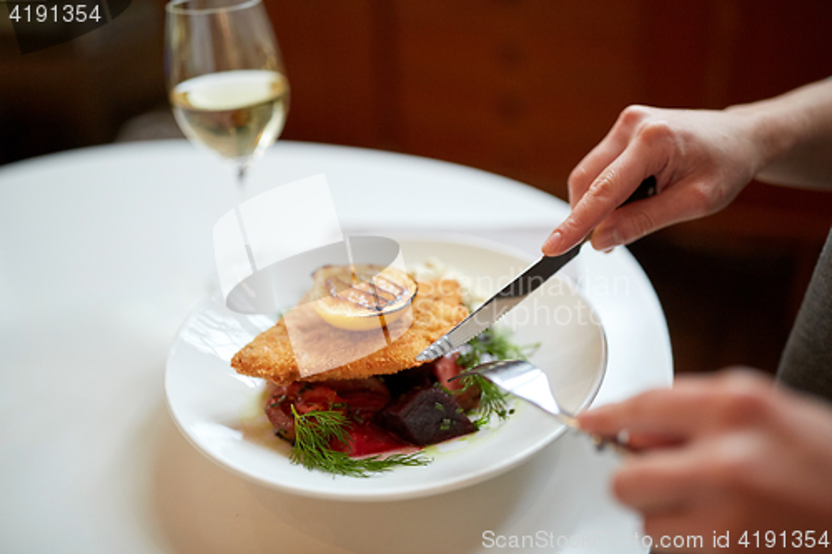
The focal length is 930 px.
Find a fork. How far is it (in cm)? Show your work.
Position in the image: (538, 395)
Edges: (485, 363), (631, 451)
Size in pixels = √((631 - 485)² + (451 - 363)²) = 170 px
Physical size ≈ 8.9 cm
Depth = focal length · physical size / size in pixels = 930 · 8.9 / 170 = 48.7 cm
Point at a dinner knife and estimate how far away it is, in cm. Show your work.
Position in the image: (515, 291)
Edges: (416, 360), (654, 183)
Size in pixels = √((654 - 416)² + (360 - 183)²) = 297 px
Physical size ≈ 17.7 cm
Depth = focal length · physical size / size in pixels = 930 · 17.7 / 297 = 55.4 cm
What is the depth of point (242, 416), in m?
0.54
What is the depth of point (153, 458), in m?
0.54
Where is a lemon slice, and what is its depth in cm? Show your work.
Position in the image: (361, 295)
Edges: (312, 296), (415, 295)
Size in pixels = √((415 - 312)² + (296 - 295)²) = 103 px
Physical size ≈ 6.3 cm
Depth = focal length · physical size / size in pixels = 930 · 6.3 / 103 = 56.9 cm
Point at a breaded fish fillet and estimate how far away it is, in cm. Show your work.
Position in the image: (335, 340)
Edges: (232, 366), (466, 313)
Size in pixels = √((466 - 232)² + (366 - 313)²) = 240 px
Physical size ≈ 14.4 cm
Depth = focal length · physical size / size in pixels = 930 · 14.4 / 240 = 55.8 cm
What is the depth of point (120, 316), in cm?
66.7
